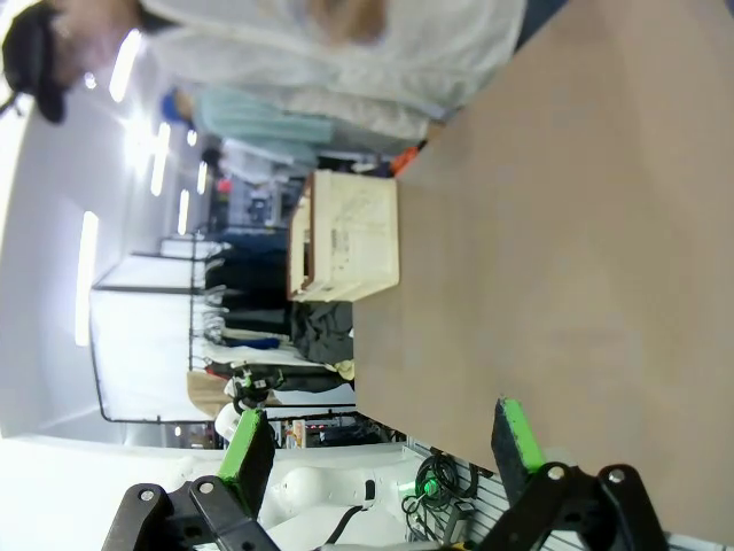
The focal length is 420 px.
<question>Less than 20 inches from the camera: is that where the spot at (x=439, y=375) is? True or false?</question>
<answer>False</answer>
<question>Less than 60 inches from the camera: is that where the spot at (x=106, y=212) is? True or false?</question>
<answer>False</answer>
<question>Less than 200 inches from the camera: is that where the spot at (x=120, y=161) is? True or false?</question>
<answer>True</answer>
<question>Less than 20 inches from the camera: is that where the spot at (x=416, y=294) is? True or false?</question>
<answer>False</answer>
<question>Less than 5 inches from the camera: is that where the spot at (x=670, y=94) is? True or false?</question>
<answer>False</answer>
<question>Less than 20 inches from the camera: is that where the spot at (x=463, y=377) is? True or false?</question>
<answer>False</answer>
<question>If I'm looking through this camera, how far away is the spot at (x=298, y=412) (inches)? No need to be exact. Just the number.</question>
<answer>95</answer>
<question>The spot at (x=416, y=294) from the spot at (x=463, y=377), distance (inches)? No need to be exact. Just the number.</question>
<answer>9</answer>
